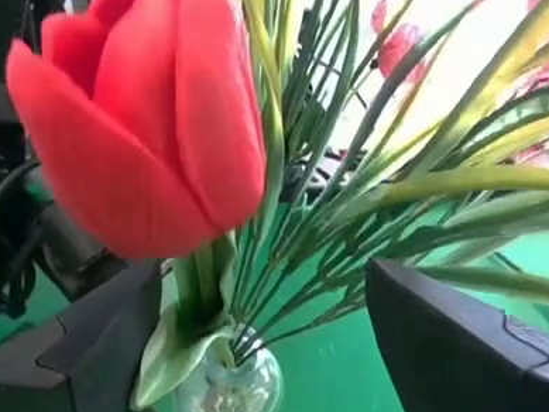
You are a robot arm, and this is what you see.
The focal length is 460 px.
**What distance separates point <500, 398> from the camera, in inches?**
Its depth is about 2.7 in.

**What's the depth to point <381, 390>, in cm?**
Roughly 36.4 cm.

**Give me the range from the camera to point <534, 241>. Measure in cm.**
It's 50.8 cm away.

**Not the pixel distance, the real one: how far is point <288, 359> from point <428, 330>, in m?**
About 0.306 m apart.

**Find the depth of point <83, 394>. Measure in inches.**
Roughly 2.3 in from the viewpoint.

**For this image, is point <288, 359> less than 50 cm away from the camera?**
yes

